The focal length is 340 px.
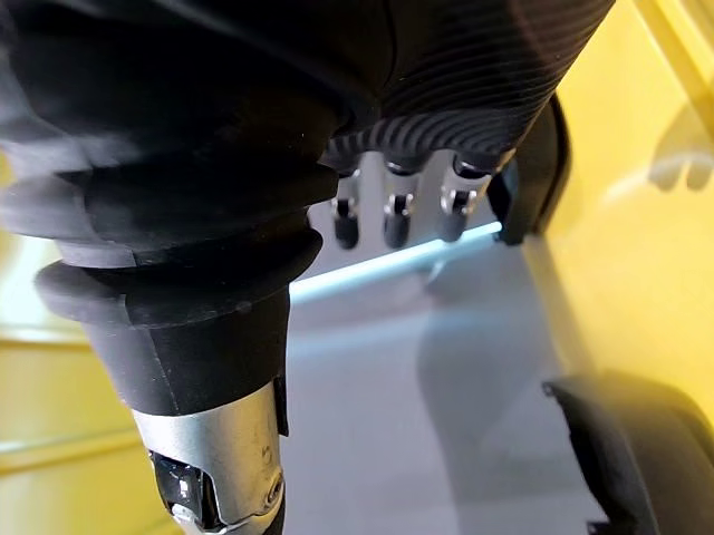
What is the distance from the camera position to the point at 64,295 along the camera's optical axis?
64mm

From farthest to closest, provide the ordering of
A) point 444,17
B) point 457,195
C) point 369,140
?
point 457,195 → point 369,140 → point 444,17

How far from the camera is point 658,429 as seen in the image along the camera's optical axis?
18.7 cm

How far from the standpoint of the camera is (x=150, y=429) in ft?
0.30

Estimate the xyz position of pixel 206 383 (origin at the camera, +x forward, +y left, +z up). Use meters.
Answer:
(0.086, 0.036, -0.026)

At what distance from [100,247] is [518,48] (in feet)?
0.31

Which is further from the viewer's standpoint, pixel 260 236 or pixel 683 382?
pixel 683 382

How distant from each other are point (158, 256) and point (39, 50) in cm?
3.4

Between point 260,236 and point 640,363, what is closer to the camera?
point 260,236

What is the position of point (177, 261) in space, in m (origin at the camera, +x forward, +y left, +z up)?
(0.066, 0.033, 0.004)

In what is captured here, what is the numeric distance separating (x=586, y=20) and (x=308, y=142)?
6.9 centimetres

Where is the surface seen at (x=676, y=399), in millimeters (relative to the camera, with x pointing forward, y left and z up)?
(173, -171, -62)

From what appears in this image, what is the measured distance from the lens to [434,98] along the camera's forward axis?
8.7cm

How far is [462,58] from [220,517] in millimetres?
125

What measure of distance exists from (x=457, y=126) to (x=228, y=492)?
0.12m

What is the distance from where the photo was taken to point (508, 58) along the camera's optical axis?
76mm

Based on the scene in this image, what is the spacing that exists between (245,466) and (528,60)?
125 millimetres

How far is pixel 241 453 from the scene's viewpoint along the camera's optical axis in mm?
94

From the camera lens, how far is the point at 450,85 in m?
0.08

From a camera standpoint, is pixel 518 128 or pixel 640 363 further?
pixel 640 363

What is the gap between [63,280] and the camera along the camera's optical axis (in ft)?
0.21

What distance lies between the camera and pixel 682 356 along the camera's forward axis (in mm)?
188

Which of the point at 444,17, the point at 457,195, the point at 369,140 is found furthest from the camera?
the point at 457,195
